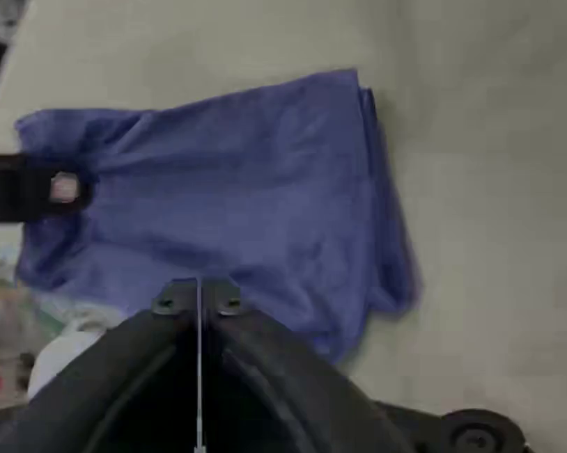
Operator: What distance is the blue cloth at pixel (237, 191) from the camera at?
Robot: Close to 0.317 m.
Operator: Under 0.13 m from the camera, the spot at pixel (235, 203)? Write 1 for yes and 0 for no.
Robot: 0
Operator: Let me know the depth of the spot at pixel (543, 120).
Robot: It's 0.220 m away.
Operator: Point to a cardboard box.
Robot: This photo doesn't show any cardboard box.
